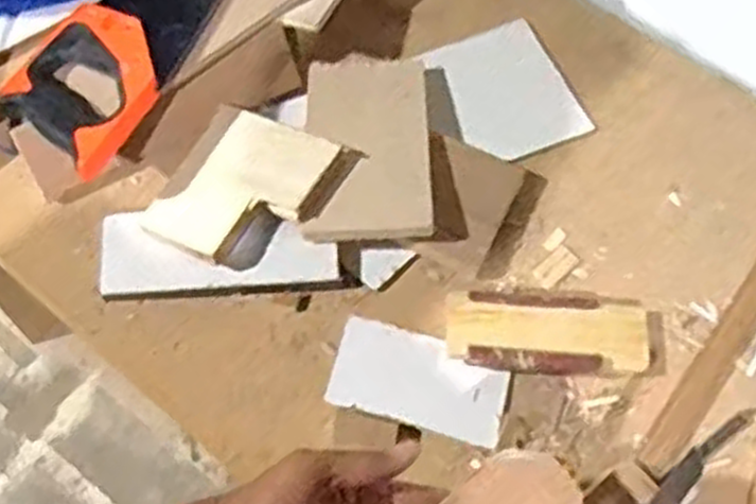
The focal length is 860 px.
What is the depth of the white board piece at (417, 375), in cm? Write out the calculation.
Edge pixels: (334, 357), (506, 406)
Real size ≈ 13.3 cm
Size in the image = √((506 - 334)² + (406 - 357)²) = 179 px
Depth = focal length · real size / size in the image = 860 · 13.3 / 179 = 63.9 cm
